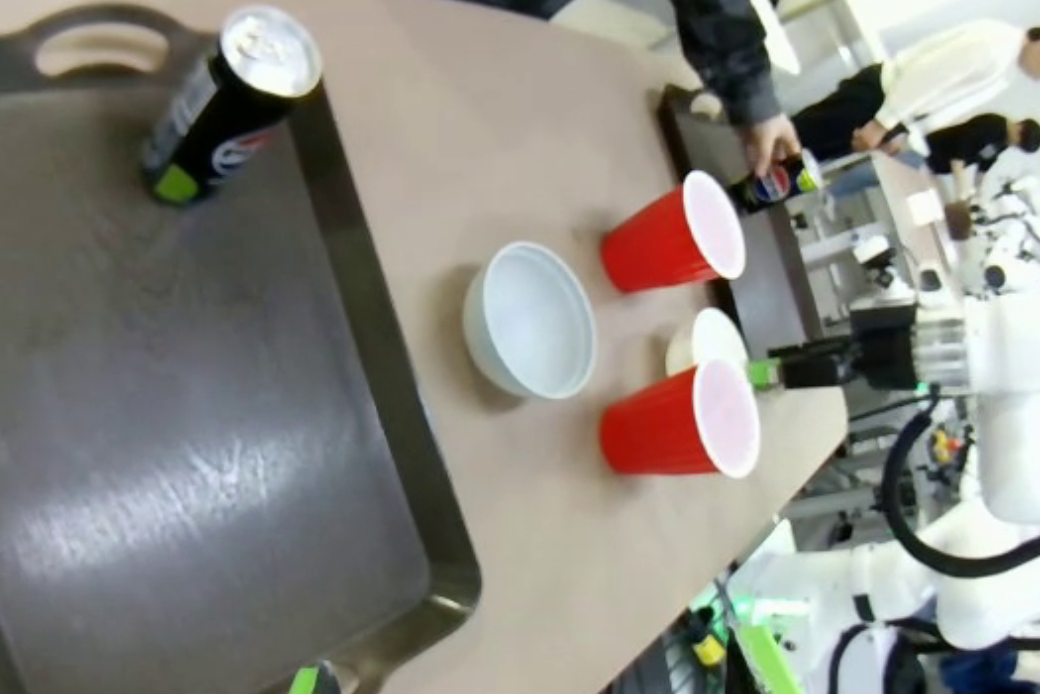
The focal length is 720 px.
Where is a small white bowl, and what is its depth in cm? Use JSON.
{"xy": [529, 316], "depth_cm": 55.7}
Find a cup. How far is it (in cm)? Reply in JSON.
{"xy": [684, 236], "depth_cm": 56.6}
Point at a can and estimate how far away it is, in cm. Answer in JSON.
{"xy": [260, 66], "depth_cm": 29.8}
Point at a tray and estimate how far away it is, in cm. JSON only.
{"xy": [187, 484], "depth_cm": 36.3}
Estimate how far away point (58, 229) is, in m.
0.331
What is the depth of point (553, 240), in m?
0.626
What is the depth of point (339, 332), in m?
0.452
